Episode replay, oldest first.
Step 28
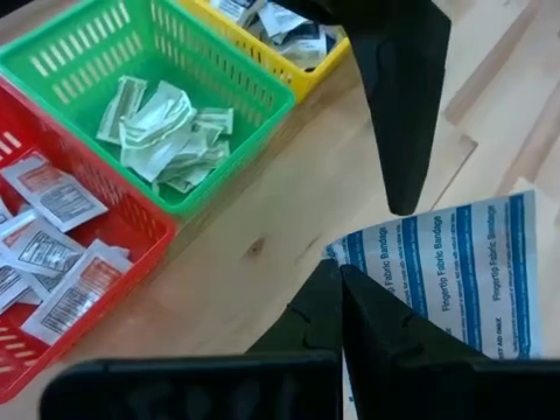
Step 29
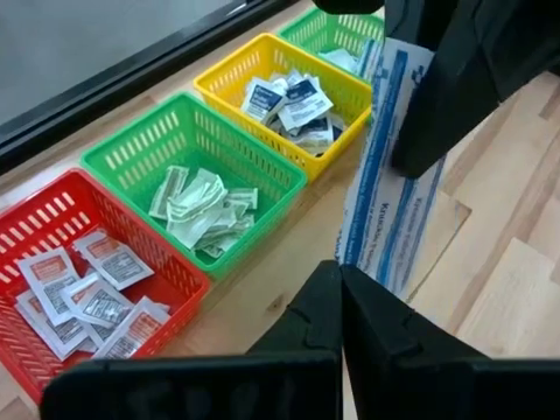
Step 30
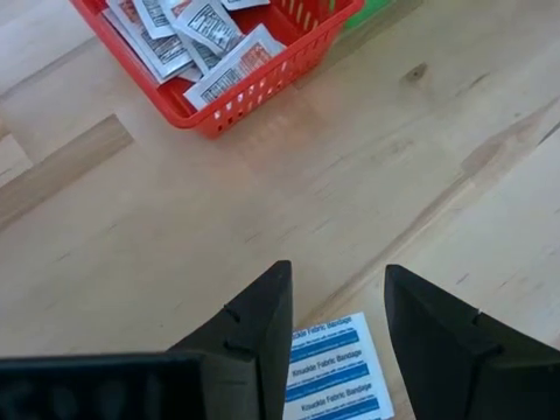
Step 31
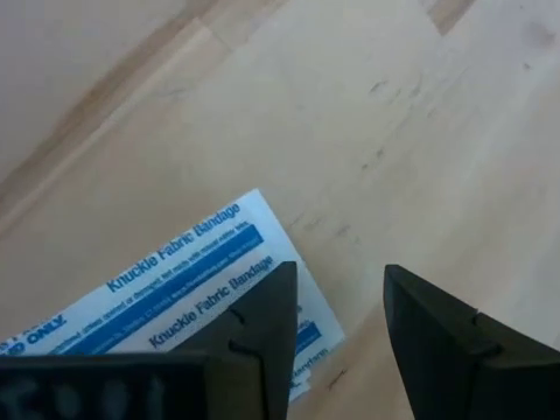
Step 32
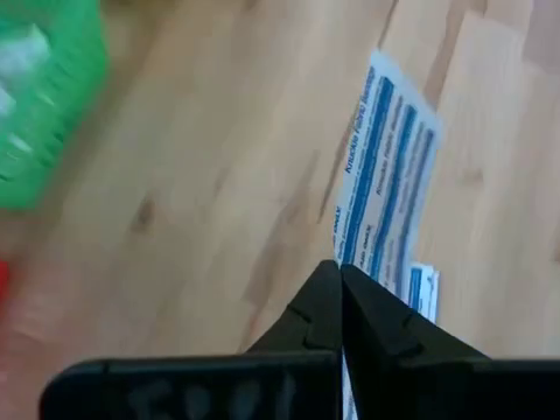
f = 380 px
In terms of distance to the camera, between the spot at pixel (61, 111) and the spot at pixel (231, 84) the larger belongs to the spot at pixel (231, 84).
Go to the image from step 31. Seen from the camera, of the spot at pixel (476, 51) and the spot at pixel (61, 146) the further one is the spot at pixel (476, 51).
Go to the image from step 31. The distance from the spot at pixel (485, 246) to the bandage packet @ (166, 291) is 115 millimeters.
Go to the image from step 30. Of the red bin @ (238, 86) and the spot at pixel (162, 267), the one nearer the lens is the red bin @ (238, 86).
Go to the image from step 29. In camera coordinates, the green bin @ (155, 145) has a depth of 359 millimeters.
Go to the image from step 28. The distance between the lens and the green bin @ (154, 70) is 310 millimeters.
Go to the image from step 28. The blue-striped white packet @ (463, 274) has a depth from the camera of 108 millimeters.
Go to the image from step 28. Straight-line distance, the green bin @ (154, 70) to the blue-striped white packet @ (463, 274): 285 millimeters.
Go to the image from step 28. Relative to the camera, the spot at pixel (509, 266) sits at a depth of 107 millimeters.
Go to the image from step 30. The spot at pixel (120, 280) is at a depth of 212 millimeters.
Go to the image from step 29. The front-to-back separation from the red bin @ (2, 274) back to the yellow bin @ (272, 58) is 122 millimeters.
